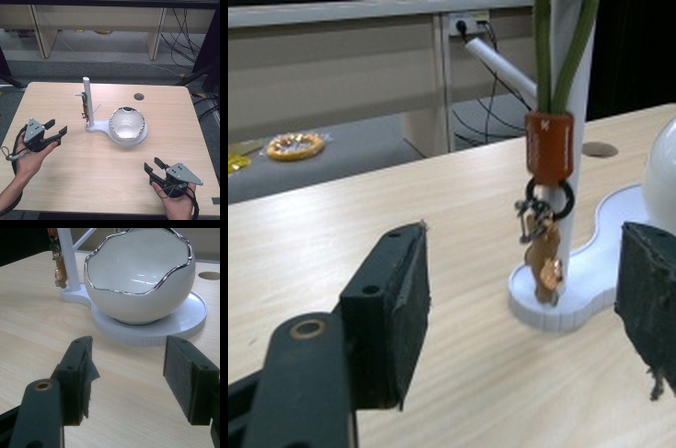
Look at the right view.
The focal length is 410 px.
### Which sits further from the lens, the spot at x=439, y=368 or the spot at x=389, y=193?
spot at x=389, y=193

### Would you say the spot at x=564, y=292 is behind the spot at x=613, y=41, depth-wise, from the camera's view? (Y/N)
N

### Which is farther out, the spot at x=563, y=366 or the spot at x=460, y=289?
spot at x=460, y=289

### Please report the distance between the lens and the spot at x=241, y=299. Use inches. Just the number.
11.8

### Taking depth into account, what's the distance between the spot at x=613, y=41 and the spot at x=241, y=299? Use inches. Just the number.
53.3

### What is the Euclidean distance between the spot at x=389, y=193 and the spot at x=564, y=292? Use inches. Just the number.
8.8

